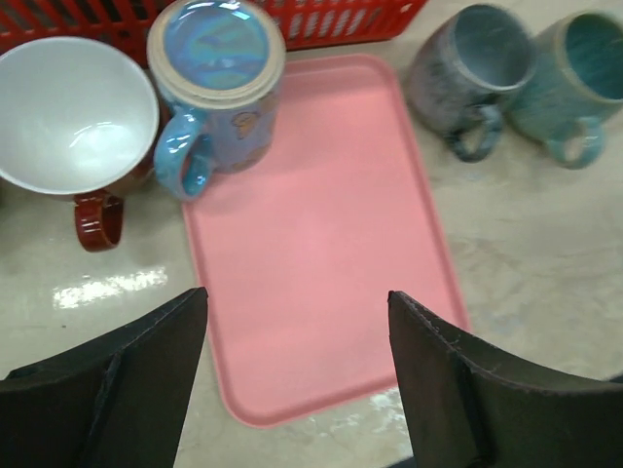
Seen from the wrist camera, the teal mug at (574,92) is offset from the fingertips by 22.8 centimeters to the right.
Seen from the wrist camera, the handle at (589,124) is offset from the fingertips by 24.8 centimeters to the right.
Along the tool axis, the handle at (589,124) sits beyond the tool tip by 21.1 centimeters.
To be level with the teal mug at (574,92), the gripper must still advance 22.2 centimeters.
